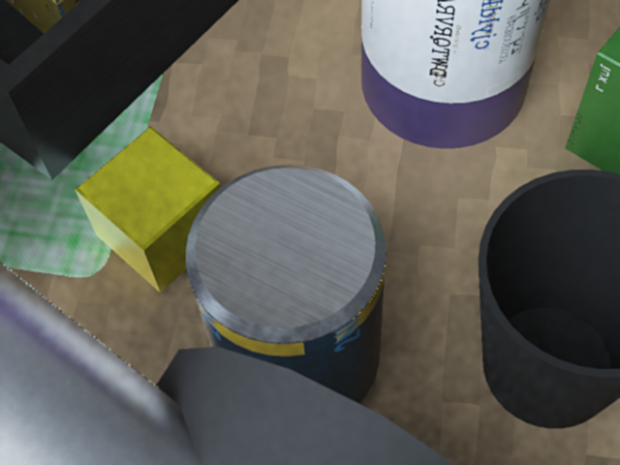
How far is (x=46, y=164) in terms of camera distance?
50.2cm

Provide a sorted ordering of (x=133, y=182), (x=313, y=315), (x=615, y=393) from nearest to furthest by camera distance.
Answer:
(x=313, y=315) < (x=615, y=393) < (x=133, y=182)

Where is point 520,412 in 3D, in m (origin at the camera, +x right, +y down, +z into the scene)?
(0.091, 0.077, 0.433)

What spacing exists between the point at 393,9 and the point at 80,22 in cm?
14.5

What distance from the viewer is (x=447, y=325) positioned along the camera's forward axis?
468mm

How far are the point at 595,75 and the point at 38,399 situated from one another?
329 millimetres

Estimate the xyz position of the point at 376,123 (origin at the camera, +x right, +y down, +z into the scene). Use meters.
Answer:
(0.035, -0.057, 0.524)

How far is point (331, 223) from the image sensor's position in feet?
1.217

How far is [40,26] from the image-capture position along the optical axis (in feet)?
1.812

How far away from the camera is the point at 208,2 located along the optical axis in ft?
1.780

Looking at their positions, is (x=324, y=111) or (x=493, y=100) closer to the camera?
(x=493, y=100)

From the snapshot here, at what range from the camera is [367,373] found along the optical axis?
0.426 metres

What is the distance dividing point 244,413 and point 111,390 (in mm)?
30

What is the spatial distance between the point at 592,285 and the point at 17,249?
274 millimetres

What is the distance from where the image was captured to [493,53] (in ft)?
1.478

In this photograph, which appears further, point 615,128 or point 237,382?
point 615,128

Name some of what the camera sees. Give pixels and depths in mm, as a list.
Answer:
- can (293, 274): 361 mm

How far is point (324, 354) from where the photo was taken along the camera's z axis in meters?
0.369
